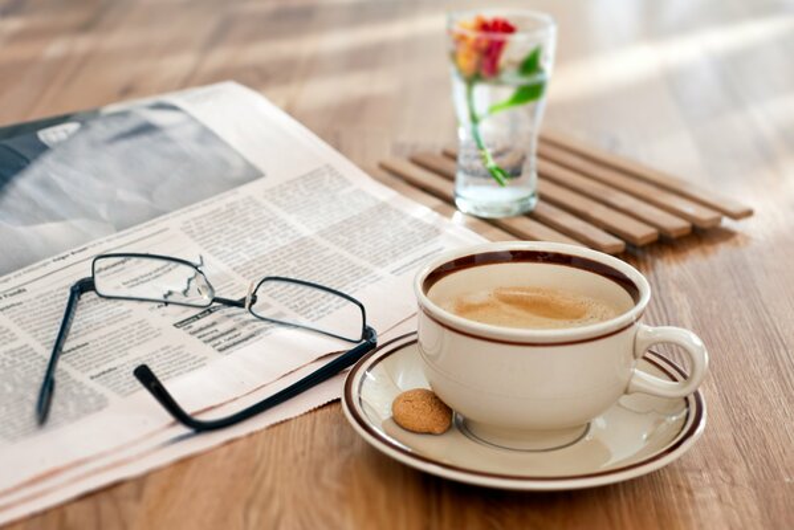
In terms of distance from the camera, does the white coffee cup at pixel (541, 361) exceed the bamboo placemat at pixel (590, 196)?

no

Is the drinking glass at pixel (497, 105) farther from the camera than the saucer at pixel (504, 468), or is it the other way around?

drinking glass

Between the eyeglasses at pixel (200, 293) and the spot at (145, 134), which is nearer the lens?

eyeglasses at pixel (200, 293)

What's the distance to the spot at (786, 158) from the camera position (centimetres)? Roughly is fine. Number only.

106

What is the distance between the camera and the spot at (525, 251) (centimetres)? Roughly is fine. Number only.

72

